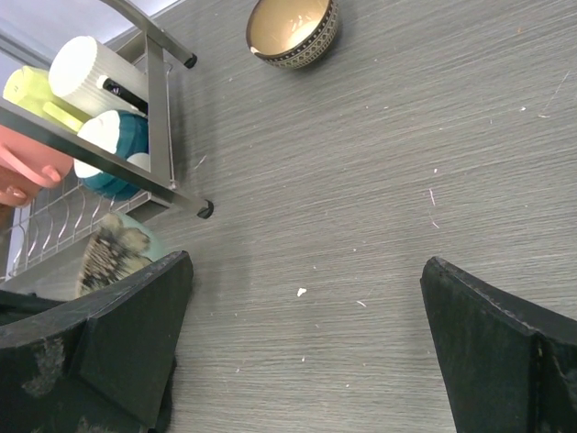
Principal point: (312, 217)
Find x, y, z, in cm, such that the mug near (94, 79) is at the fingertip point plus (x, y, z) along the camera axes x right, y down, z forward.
(-25.6, -18.3, 31.8)

